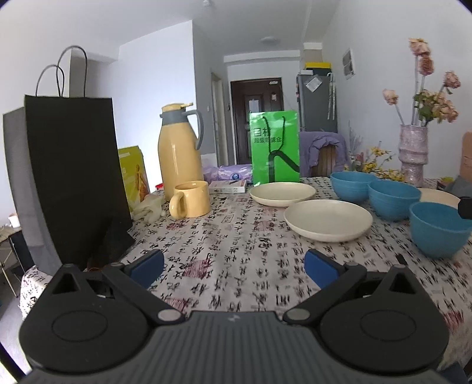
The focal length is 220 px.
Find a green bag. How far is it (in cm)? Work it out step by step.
Position in the image: (274, 131)
Opposite edges: (251, 149), (298, 146)
Size in the image = √((298 - 251)² + (149 - 146)²) = 47 px
True size ≈ 16.9 cm
Distance = focal length · true size / size in the image = 220 · 16.9 / 47 = 79.1 cm
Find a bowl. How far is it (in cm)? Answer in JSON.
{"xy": [391, 198], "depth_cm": 38.4}
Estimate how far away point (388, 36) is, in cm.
100.2
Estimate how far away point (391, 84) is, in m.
1.196
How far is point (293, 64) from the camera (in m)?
4.230
